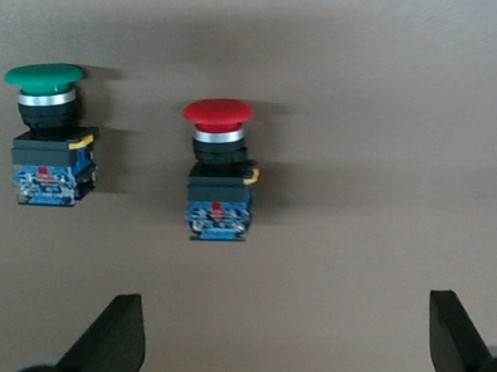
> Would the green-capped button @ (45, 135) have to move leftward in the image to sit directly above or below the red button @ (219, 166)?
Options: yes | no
no
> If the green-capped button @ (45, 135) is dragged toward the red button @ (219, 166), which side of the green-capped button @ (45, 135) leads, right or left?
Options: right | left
right
